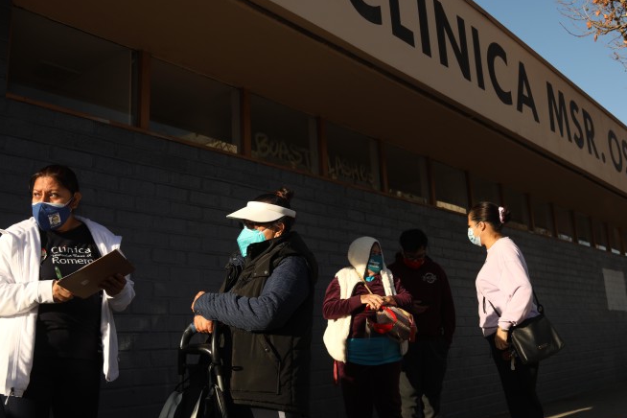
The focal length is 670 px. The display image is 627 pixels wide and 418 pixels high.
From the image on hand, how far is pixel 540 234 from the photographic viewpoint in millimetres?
11121

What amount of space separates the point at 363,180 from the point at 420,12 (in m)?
2.06

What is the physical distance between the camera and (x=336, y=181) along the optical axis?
6971 millimetres

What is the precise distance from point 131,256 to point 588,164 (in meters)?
7.32

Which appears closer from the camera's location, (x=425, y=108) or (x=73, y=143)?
(x=73, y=143)

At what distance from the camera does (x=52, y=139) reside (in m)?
4.56

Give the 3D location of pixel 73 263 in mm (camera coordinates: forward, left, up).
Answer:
(3063, 1085, -244)

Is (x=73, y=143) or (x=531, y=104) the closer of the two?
(x=73, y=143)

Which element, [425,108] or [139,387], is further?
[425,108]

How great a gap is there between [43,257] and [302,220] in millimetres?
3533

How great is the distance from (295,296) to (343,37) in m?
2.77

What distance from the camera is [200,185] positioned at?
547 centimetres

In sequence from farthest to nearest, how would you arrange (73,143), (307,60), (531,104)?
(531,104), (307,60), (73,143)

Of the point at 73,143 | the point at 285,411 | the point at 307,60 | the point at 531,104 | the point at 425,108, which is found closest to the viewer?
the point at 285,411

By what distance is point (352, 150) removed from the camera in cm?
753

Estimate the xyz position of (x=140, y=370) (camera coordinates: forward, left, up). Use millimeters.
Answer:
(4755, 1211, -1130)

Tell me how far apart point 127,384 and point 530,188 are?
8.02 meters

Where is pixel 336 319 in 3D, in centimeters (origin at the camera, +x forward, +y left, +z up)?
(475, -17, -78)

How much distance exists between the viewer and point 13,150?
4.33 metres

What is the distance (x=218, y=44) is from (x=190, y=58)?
39 cm

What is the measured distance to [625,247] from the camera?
15.2 metres

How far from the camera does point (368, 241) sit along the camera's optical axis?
492 centimetres

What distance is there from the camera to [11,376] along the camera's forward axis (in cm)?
275
